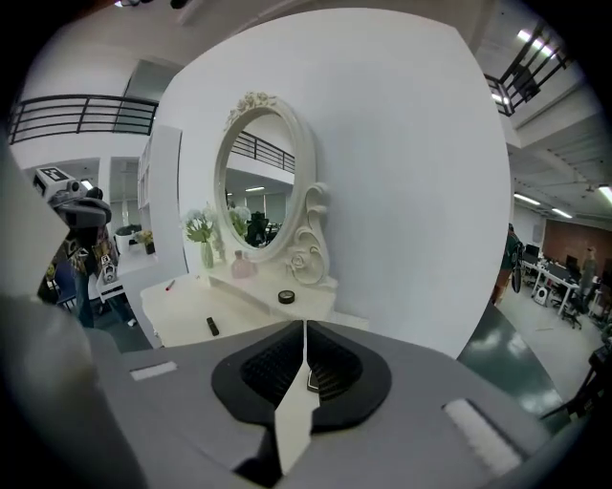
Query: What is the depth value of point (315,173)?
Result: 40.9 centimeters
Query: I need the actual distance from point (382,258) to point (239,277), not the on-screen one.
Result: 53.4 centimeters
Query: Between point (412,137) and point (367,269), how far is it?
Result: 41.0 centimeters
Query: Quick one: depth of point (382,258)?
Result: 39.9 centimeters
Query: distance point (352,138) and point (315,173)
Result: 15.3 centimeters
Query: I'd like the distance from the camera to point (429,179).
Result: 29.6 centimeters
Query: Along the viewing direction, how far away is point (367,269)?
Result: 42.7 centimeters
